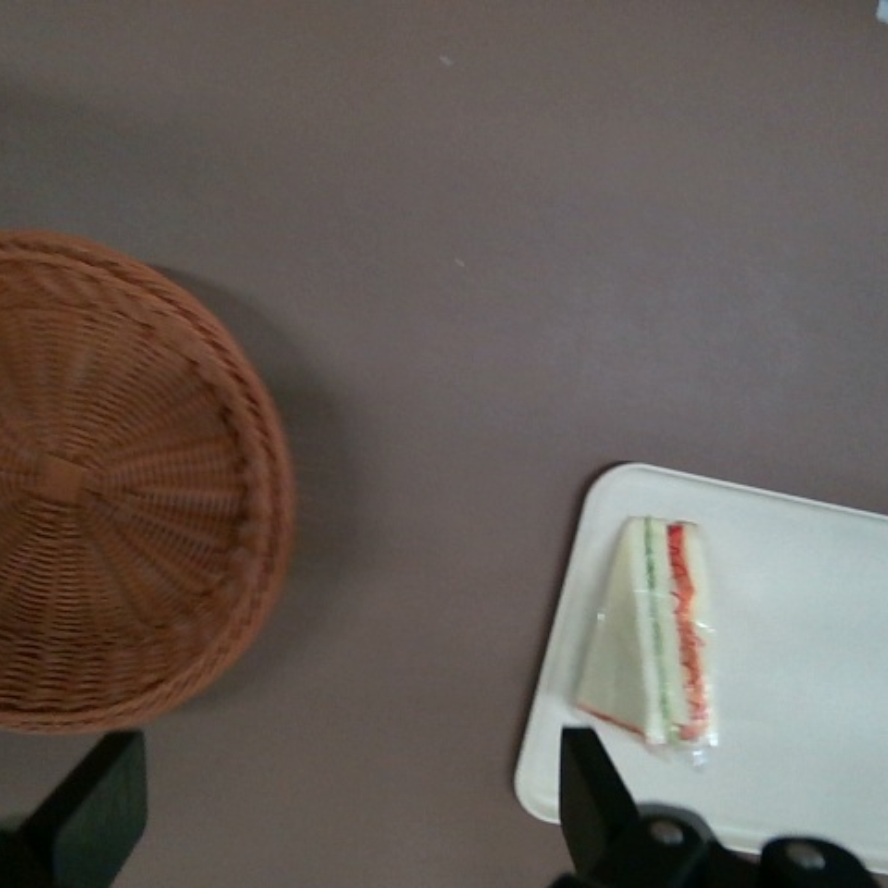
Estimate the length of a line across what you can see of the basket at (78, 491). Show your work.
Actual span ≈ 28.4 cm
Opposite edges: (76, 239), (76, 731)
Span in the image = 731 - 239 = 492 px
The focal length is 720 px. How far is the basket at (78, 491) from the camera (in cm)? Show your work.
Depth = focal length · actual span / span in the image = 720 · 28.4 / 492 = 41.6 cm
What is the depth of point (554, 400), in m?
0.470
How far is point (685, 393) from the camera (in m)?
0.474
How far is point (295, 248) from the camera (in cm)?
44.6
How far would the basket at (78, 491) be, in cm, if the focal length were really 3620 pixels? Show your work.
Depth = focal length · actual span / span in the image = 3620 · 28.4 / 492 = 209.0 cm
